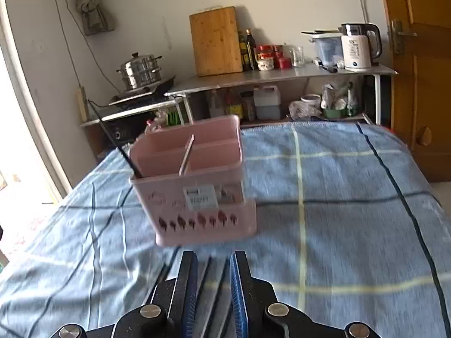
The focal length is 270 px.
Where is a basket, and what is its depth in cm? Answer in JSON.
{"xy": [199, 206], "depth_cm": 33.6}
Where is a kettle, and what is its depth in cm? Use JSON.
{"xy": [357, 49], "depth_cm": 95.1}
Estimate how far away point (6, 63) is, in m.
1.023
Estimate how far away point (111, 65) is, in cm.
172.7
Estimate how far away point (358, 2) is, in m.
1.109
